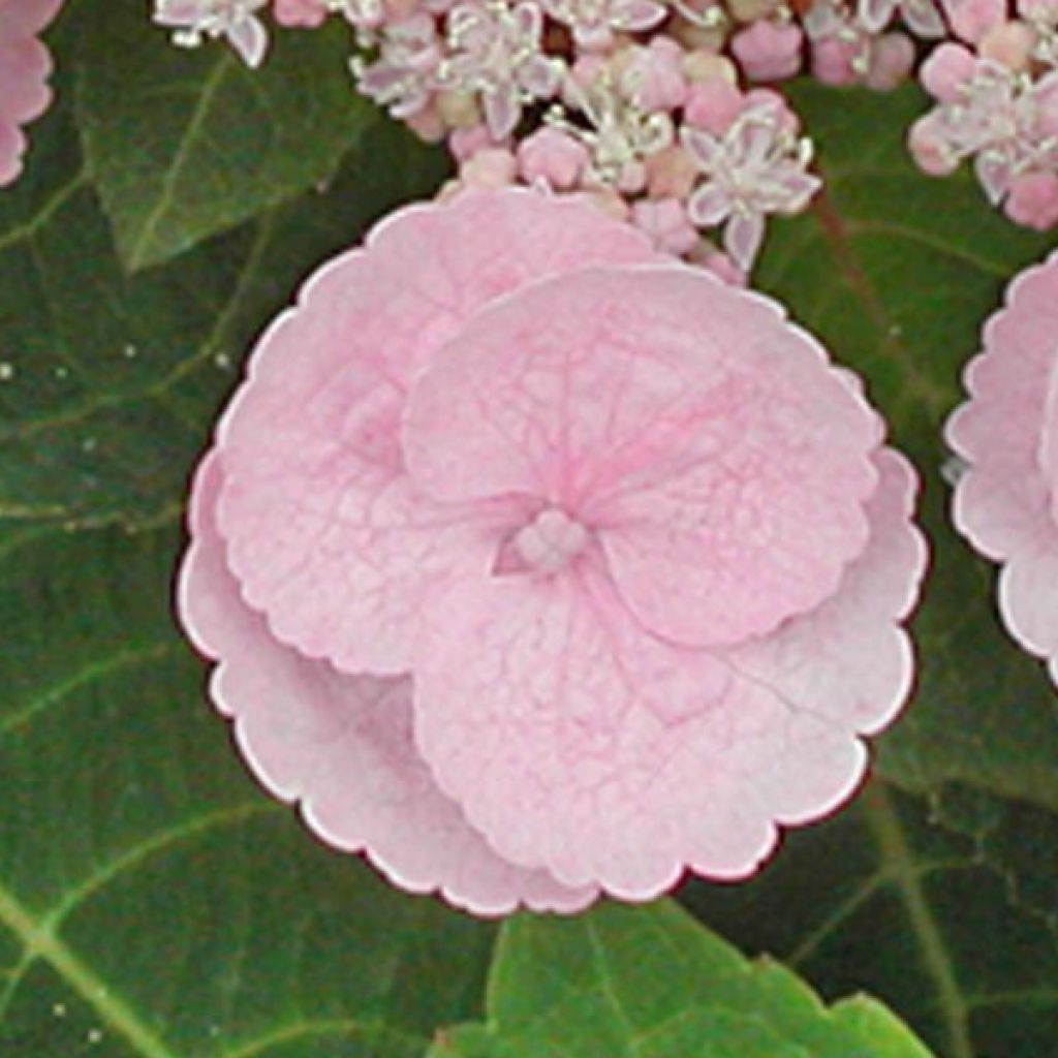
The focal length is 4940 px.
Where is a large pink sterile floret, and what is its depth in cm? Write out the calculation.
Position in the image: (550, 559)
Edge pixels: (244, 384), (863, 749)
Apparent span = √((863 − 244)² + (749 − 384)²) = 719 px
Real span ≈ 4.2 cm
Distance = focal length × real span / apparent span = 4940 × 4.2 / 719 = 28.9 cm
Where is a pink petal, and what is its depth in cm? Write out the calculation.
Position in the image: (349, 410)
Edge pixels: (277, 634), (485, 194)
Apparent span = √((485 − 277)² + (634 − 194)²) = 487 px
Real span ≈ 2.9 cm
Distance = focal length × real span / apparent span = 4940 × 2.9 / 487 = 29.4 cm
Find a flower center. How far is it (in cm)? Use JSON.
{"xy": [550, 540], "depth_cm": 29.3}
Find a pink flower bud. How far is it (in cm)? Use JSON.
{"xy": [657, 75], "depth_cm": 28.6}
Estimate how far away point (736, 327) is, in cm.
28.3
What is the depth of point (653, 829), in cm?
28.9
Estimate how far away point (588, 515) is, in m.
0.29
